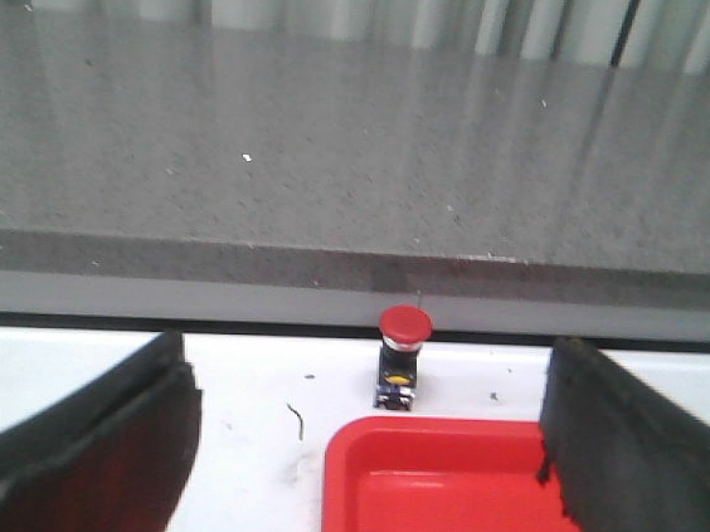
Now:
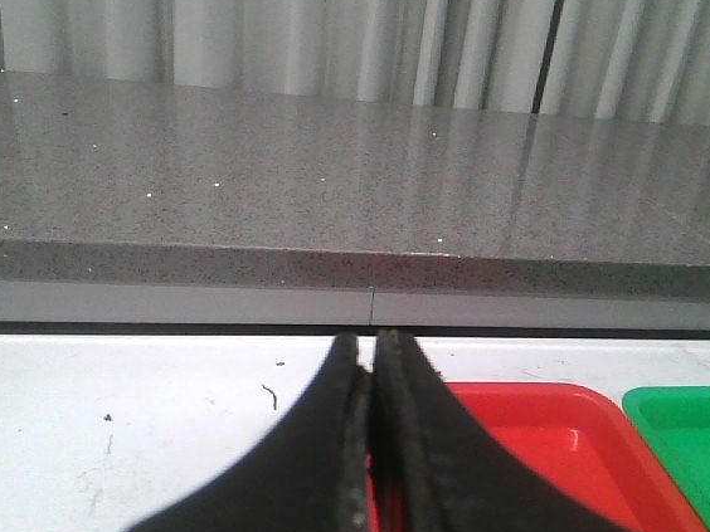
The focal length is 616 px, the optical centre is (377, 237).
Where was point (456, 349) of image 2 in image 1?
[515, 363]
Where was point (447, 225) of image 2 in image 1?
[512, 218]
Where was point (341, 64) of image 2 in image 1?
[395, 5]
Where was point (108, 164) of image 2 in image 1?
[128, 127]
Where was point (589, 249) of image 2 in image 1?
[686, 255]
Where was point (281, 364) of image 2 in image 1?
[311, 377]
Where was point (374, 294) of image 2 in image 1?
[422, 298]
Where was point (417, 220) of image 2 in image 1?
[476, 210]
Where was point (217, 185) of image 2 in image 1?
[247, 158]
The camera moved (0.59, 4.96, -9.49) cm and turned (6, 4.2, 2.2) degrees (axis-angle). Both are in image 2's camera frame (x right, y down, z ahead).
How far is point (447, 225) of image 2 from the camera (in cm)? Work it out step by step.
Same point in image 1: (512, 218)
Lens distortion: small
Without the rotation = (512, 218) rotated by (-6, -4.2, -2.2) degrees = (466, 278)
Disparity in y = 278 - 225 = 53 px
Pixels from centre = 278 - 237 = 41 px
Depth = (focal length * move down - pixels from centre * move ahead) / disparity = (616 * 4.96 - 41 * (-9.49)) / 53 = (3055.36 - (-389.09)) / 53 = 3444.45 / 53 = 65.0 cm
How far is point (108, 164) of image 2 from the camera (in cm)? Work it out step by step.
Same point in image 1: (128, 127)
Lens distortion: small
Without the rotation = (128, 127) rotated by (-6, -4.2, -2.2) degrees = (74, 201)
Disparity in y = 201 - 164 = 37 px
Pixels from centre = 201 - 237 = -36 px
Depth = (focal length * move down - pixels from centre * move ahead) / disparity = (616 * 4.96 - (-36) * (-9.49)) / 37 = (3055.36 - 341.64) / 37 = 2713.72 / 37 = 73.3 cm
